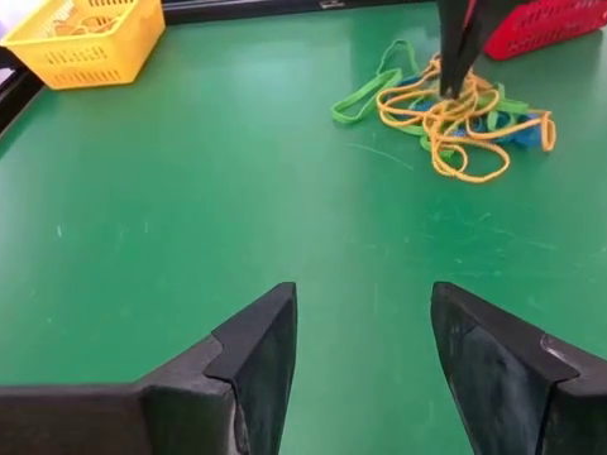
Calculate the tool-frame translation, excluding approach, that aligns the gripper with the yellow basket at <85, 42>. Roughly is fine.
Correction is 23 centimeters left and 9 centimeters up.

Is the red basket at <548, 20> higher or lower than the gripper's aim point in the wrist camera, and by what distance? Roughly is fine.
I'd say 11 centimeters up.

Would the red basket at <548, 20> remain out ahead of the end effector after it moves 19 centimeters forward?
yep

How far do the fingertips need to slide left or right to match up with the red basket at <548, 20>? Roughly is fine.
18 centimeters right to line up with the red basket at <548, 20>.

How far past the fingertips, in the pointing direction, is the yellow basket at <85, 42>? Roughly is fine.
Around 31 centimeters forward.

